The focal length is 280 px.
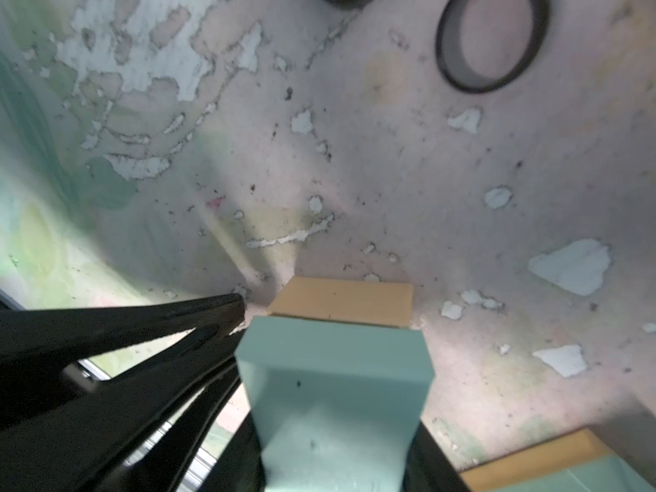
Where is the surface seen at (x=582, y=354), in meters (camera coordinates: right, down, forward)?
(0.089, 0.035, 0.097)

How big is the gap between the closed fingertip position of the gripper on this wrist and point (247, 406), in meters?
0.092

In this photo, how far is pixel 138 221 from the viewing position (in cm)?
12.8

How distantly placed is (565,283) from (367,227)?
0.213 ft

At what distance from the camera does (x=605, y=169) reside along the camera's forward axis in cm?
7.6

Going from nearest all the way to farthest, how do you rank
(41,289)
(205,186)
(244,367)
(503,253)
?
(244,367)
(503,253)
(205,186)
(41,289)

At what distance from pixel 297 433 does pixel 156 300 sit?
0.381 feet

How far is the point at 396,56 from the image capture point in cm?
7.8

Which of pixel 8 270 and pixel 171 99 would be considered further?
pixel 8 270

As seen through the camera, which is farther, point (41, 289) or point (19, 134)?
point (41, 289)

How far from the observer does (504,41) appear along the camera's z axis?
7.1 centimetres

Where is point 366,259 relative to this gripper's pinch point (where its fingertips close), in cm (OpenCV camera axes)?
(1.6, -4.8, 1.1)

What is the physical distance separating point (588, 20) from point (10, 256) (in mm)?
286

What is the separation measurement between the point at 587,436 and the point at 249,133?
165mm

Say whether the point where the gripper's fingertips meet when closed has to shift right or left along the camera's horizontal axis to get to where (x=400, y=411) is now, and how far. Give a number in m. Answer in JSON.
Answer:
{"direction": "right", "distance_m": 0.019}

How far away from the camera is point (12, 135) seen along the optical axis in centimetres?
12.8

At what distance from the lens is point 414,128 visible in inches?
3.30

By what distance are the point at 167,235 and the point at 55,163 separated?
0.062 m

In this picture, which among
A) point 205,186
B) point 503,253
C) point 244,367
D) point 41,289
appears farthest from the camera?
point 41,289

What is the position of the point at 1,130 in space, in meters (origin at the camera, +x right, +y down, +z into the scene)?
(-0.154, -0.051, 0.129)

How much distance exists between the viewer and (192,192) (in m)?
0.114

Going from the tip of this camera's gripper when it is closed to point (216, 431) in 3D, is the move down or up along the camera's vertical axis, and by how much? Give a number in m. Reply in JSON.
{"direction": "down", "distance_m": 0.067}

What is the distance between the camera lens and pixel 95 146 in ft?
0.387

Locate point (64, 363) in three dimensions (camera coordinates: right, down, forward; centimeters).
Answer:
(-7.7, 3.2, 7.8)

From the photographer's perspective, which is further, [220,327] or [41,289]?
[41,289]

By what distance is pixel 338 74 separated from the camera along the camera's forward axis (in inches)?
3.29

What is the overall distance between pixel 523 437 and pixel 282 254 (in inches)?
4.98
